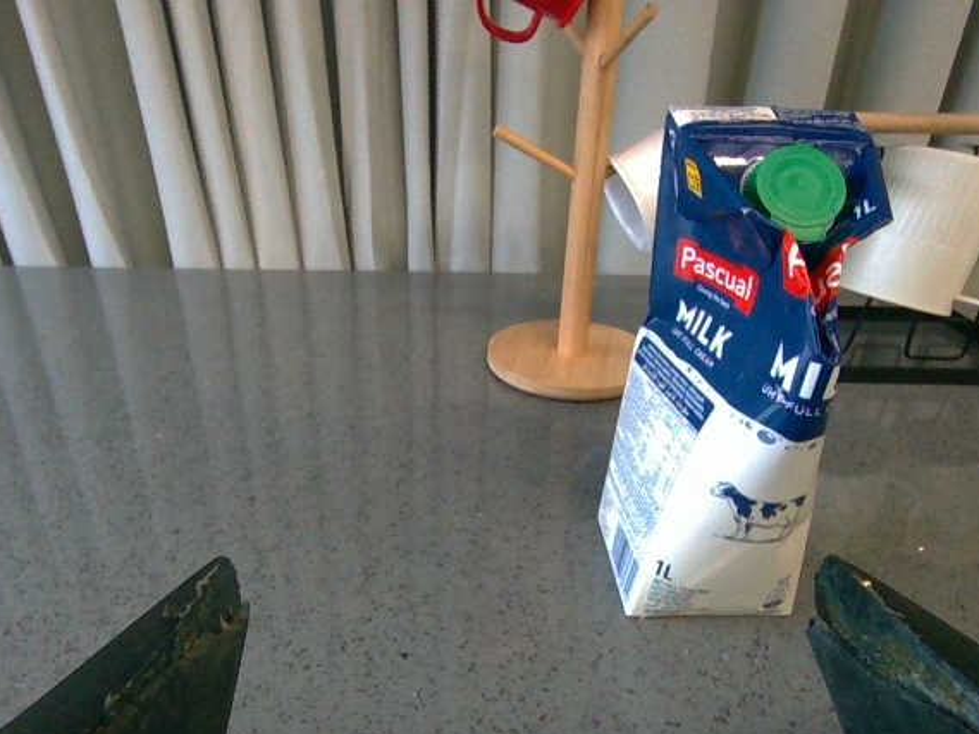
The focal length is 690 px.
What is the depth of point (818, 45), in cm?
59.9
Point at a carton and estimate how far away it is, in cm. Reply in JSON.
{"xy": [738, 361], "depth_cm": 24.0}
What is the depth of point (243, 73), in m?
0.618
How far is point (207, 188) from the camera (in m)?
0.687
